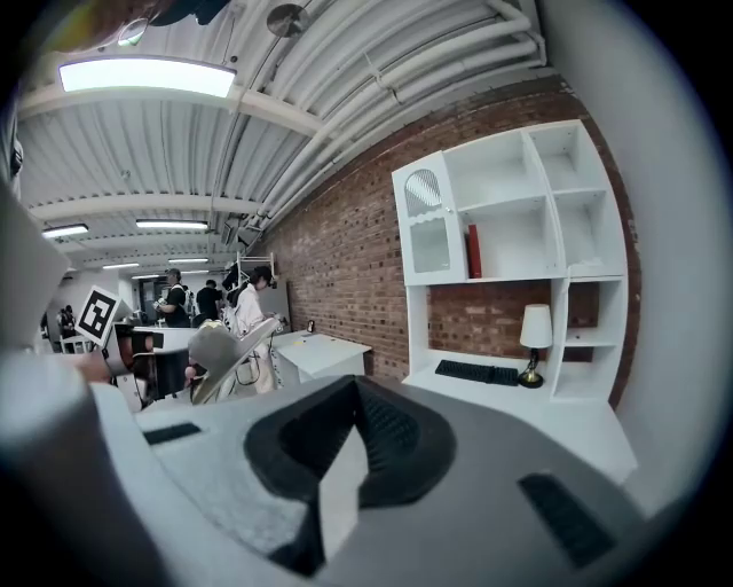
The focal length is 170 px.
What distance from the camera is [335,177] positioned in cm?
163.5

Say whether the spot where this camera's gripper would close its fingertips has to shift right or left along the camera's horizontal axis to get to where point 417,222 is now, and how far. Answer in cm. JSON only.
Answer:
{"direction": "right", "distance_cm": 29.3}

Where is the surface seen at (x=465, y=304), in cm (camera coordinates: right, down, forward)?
(64.0, 6.9, 94.3)

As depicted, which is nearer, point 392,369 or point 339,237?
point 392,369

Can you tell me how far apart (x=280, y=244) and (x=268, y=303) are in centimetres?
104.3

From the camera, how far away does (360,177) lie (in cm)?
141.1

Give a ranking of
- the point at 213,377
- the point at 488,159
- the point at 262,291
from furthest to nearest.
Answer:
the point at 262,291 → the point at 488,159 → the point at 213,377

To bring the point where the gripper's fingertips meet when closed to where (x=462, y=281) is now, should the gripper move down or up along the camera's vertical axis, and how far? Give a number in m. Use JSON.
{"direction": "up", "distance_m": 0.102}

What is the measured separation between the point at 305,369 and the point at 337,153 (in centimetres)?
185.6

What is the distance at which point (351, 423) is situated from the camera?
0.321 ft

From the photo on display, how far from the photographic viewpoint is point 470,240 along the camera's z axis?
2.303 ft

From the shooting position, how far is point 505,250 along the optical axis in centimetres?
71.3

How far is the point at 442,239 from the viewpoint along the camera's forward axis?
719 millimetres

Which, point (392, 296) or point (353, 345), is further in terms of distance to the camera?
point (353, 345)

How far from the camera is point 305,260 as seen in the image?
2145 millimetres

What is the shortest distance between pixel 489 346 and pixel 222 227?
4.707m

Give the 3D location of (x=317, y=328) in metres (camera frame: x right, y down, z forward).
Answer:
(-0.507, 0.437, 2.071)

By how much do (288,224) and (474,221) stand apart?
2461 mm

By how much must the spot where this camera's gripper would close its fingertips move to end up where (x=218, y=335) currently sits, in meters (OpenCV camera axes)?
(-0.166, -0.001, 0.069)

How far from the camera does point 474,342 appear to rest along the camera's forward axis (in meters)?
0.914

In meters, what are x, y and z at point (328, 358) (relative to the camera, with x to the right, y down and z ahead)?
(-0.240, 0.507, 1.285)

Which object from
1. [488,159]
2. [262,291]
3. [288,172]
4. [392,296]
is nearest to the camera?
[488,159]

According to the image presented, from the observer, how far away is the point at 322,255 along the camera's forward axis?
188.6 centimetres

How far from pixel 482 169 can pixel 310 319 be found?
220.3 centimetres

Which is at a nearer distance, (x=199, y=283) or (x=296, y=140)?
(x=296, y=140)

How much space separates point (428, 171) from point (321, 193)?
1462mm

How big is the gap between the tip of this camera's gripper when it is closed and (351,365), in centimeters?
129.7
